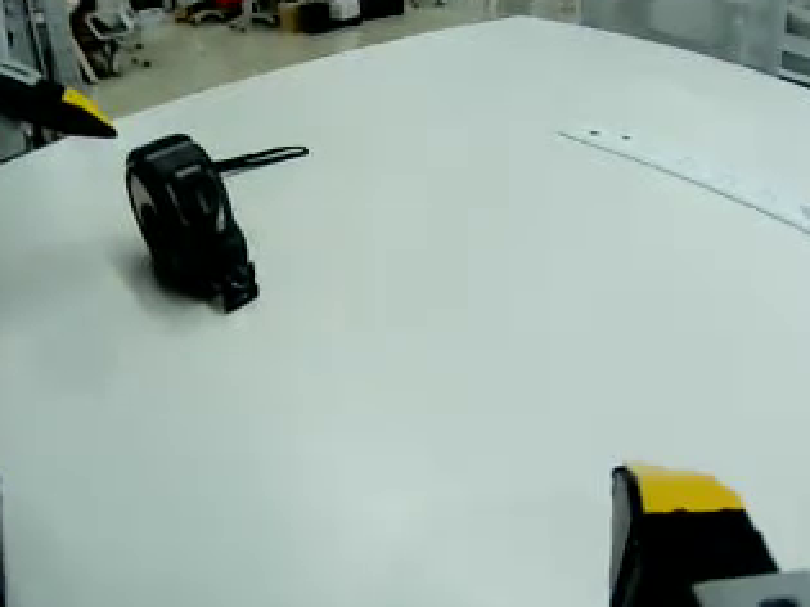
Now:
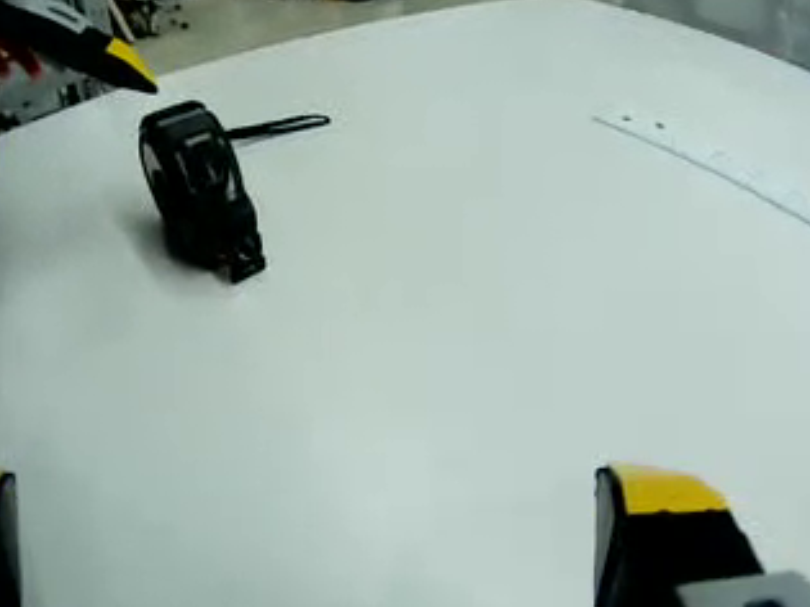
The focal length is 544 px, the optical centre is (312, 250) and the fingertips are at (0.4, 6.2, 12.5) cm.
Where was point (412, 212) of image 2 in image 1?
[396, 235]
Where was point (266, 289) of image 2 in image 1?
[258, 316]
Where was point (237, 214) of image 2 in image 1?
[227, 244]
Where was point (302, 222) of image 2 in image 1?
[289, 250]
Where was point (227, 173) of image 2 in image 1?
[217, 204]
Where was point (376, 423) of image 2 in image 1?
[378, 438]
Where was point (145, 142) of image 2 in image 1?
[133, 176]
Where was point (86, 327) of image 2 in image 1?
[79, 362]
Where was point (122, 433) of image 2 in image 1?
[124, 463]
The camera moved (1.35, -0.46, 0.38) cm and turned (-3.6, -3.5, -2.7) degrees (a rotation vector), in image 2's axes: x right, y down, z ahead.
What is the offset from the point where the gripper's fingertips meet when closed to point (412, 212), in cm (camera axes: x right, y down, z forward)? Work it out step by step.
Same point in image 1: (396, 235)
Lens distortion: small
Without the rotation = (396, 235) rotated by (3.6, 3.5, 2.7) degrees = (432, 205)
Shift in x = 432 - 412 = 20 px
Pixels from centre = 432 - 312 = 120 px
Depth = (focal length * move right - pixels from centre * move ahead) / shift = (544 * 1.35 - 120 * 0.38) / 20 = (734.4 - 45.6) / 20 = 688.8 / 20 = 34.4 cm
Right of the camera = (x - centre x) * depth / focal length = (412 - 312) * 34.4 / 544 = 6.3 cm
Down from the camera = (y - centre y) * depth / focal length = (212 - 250) * 34.4 / 544 = -2.4 cm
From the fingertips = (right, down, depth) - fingertips = (6.3, -2.4, 34.4) - (0.4, 6.2, 12.5) = (5.9, -8.6, 21.9) cm
Between the fingers? no
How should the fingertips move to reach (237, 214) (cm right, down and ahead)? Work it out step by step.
Same point in image 1: (227, 244)
Lens distortion: small
Without the rotation = (227, 244) rotated by (3.6, 3.5, 2.7) degrees = (262, 207)
Shift in x = 262 - 237 = 25 px
Pixels from centre = 262 - 312 = -50 px
Depth = (focal length * move right - pixels from centre * move ahead) / shift = (544 * 1.35 - (-50) * 0.38) / 25 = (734.4 - (-19)) / 25 = 753.4 / 25 = 30.1 cm
Right of the camera = (x - centre x) * depth / focal length = (237 - 312) * 30.1 / 544 = -4.1 cm
Down from the camera = (y - centre y) * depth / focal length = (214 - 250) * 30.1 / 544 = -2.0 cm
From the fingertips = (right, down, depth) - fingertips = (-4.1, -2.0, 30.1) - (0.4, 6.2, 12.5) = (-4.5, -8.2, 17.6) cm
Between the fingers? no
